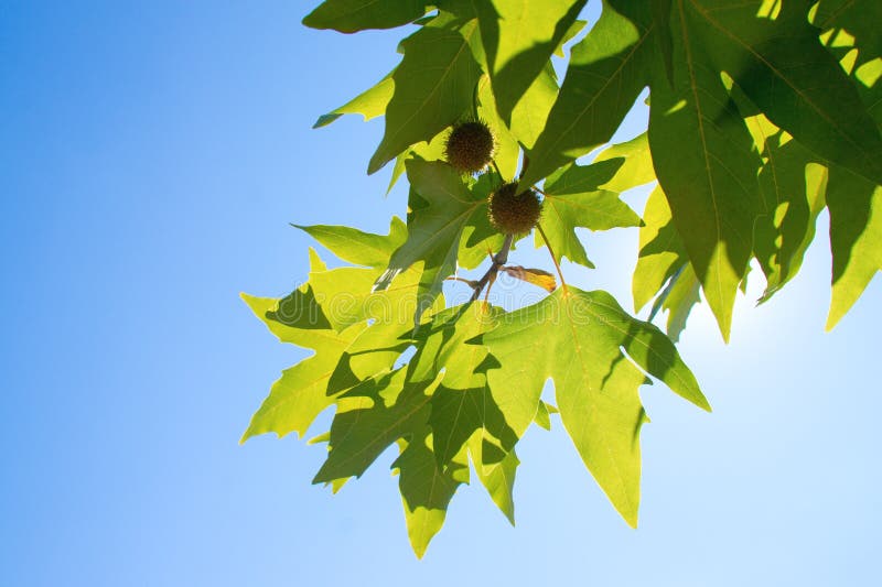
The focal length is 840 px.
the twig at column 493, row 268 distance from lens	0.45 metres.
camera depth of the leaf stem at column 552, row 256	0.44 metres.
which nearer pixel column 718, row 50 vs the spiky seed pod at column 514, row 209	Pixel column 718, row 50.
